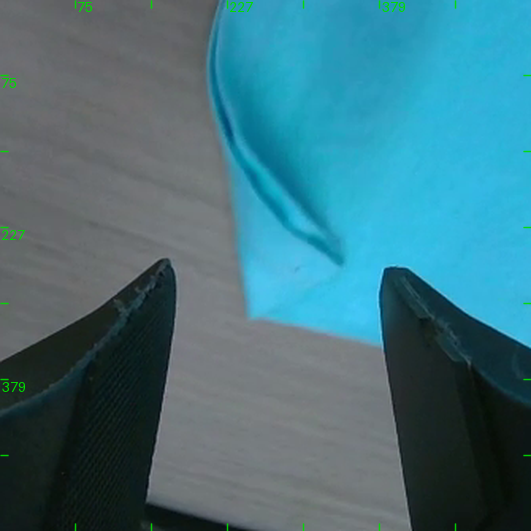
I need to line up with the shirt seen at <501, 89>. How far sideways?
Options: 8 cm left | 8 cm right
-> 8 cm right
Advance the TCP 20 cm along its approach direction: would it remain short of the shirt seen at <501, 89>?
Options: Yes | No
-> No
